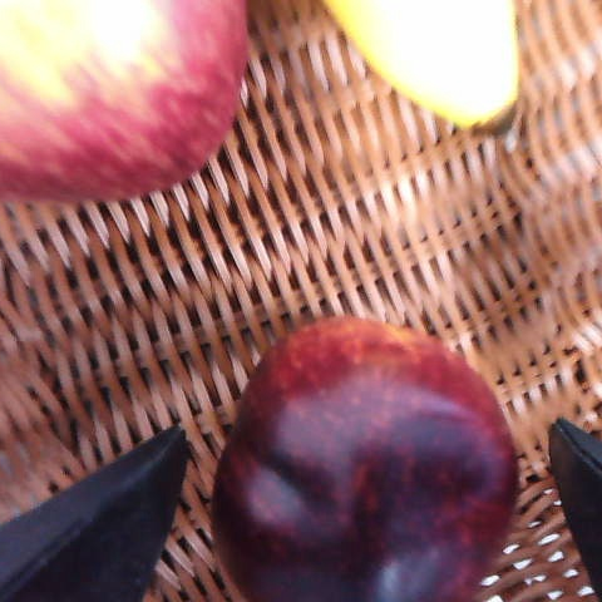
Needed: the hand-frame displacement taking the fingertips to the red-yellow apple.
Answer: 1.7 inches left, 2.8 inches up, 0.5 inches back.
Shift the hand to face the basket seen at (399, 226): how much over and up or down?
Answer: 0.3 inches right, 1.4 inches up.
How far away along the pointing direction is the basket from the gripper fingertips?
Answer: 1.8 inches.
Depth to the banana, please.
Answer: 4.8 inches.
Can you tell me the distance from the gripper's fingers to the plum?
Answer: 1.2 inches.
How do I reposition the tool tip sideways and up or down so it's aimed at the banana?
Answer: 0.6 inches right, 3.1 inches up.
